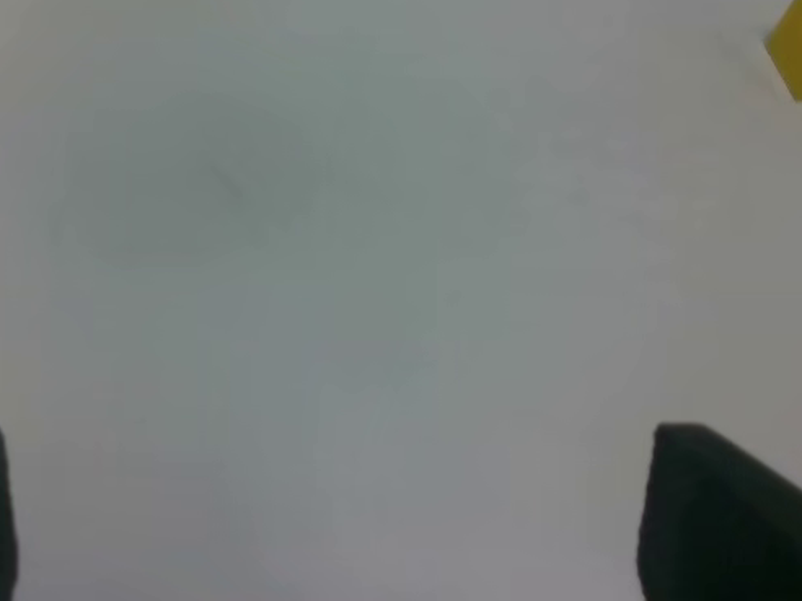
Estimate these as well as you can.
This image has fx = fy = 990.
If the gripper moves 30 inches in the direction it points, is it still short of the yellow block, or not? (yes/no)

No

Test item: indicate whether the yellow block is located left or right of the gripper.

Right

